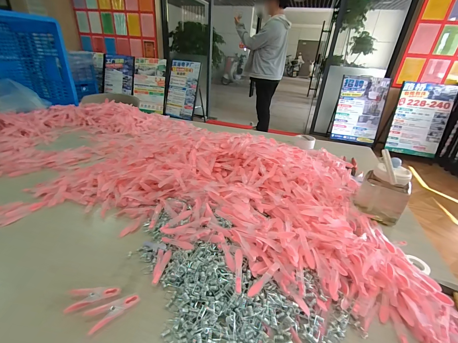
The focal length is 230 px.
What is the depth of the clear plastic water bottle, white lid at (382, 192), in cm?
60.4
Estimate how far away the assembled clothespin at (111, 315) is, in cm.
36.5
